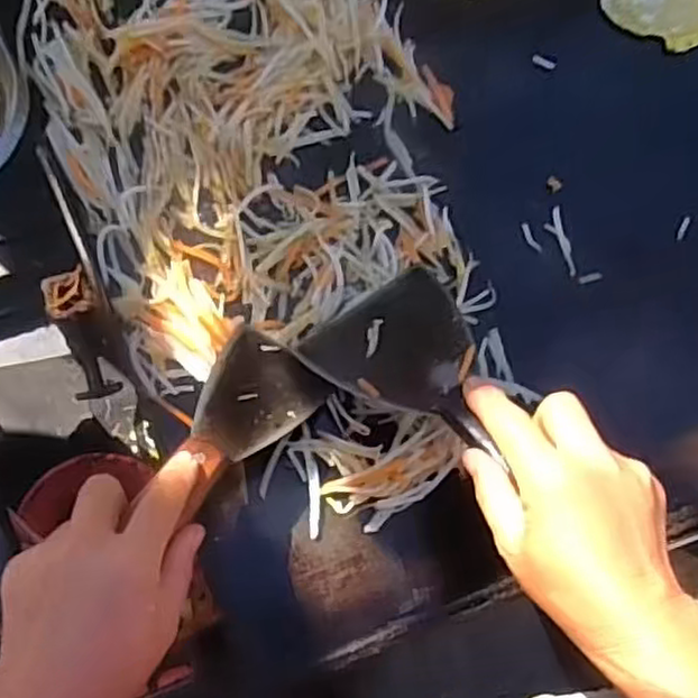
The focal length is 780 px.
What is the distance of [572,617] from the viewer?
363 millimetres

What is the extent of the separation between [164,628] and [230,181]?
305 millimetres

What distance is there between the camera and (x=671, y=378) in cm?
52.5

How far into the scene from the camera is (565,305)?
0.542 meters

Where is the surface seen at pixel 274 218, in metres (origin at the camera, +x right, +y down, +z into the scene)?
(-0.052, -0.081, 0.532)

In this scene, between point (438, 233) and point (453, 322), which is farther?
point (438, 233)

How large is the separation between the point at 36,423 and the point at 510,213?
3.408 feet

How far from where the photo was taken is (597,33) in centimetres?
62.2

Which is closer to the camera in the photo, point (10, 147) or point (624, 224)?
point (10, 147)

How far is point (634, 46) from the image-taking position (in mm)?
627

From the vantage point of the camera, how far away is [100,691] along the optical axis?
0.313 metres

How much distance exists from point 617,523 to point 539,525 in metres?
0.034

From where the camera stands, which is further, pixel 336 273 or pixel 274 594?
pixel 336 273

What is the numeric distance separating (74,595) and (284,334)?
0.227 metres

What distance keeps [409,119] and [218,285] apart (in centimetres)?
17.7

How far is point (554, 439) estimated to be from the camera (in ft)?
1.305

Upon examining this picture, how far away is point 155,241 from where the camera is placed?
1.662 ft

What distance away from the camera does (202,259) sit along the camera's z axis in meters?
0.514

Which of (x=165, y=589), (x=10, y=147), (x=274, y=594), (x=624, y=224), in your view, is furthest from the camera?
(x=624, y=224)

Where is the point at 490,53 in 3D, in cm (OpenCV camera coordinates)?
(9.3, -19.6, 60.5)

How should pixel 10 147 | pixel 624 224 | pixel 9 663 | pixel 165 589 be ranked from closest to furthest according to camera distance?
1. pixel 9 663
2. pixel 165 589
3. pixel 10 147
4. pixel 624 224

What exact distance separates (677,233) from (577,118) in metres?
0.103

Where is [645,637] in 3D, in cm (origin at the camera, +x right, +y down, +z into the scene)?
(13.3, 13.1, 34.9)
